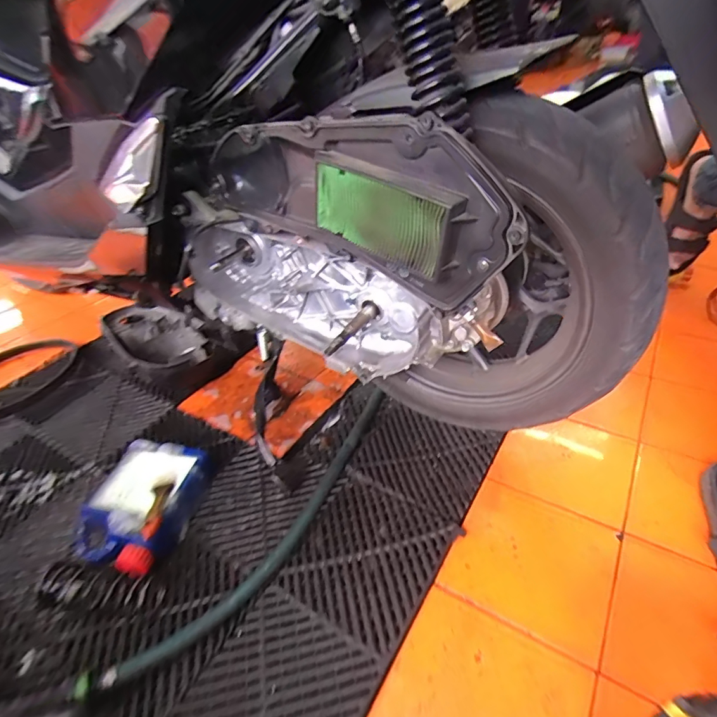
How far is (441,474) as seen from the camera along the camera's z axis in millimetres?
734

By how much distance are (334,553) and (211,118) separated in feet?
2.23

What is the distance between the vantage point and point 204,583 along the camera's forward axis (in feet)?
1.98

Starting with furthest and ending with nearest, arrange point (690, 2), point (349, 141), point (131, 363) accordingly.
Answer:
point (131, 363) → point (349, 141) → point (690, 2)

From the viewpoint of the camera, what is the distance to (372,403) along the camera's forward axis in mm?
863

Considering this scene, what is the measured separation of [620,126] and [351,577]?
0.69 meters

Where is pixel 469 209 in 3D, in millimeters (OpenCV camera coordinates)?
(101, -136, 408)

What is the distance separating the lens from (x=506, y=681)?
49.8cm

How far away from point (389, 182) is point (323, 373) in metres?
0.57

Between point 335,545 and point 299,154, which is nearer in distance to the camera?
point 299,154

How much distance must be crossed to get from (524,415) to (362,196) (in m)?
0.40

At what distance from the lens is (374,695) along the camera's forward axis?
48.9cm

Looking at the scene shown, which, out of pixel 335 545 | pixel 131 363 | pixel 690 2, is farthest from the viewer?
pixel 131 363

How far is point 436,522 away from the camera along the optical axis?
0.65m

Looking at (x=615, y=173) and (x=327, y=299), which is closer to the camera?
(x=615, y=173)

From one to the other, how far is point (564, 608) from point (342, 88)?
84.1 centimetres

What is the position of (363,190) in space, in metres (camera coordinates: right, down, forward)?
(0.005, -0.168, 0.450)

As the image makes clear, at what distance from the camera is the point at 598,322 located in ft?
1.69

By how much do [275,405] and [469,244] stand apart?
55.6 cm

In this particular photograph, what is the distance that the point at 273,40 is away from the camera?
0.73 meters

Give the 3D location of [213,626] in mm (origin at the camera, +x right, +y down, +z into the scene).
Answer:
(-179, 331, 551)

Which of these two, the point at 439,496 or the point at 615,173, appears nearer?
the point at 615,173

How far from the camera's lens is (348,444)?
770 mm
